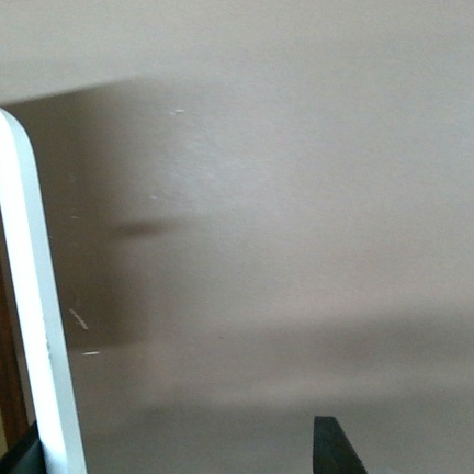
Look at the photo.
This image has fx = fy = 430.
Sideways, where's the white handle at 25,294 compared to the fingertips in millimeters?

left 47 mm

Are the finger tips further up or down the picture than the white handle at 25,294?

down

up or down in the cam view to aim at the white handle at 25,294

up

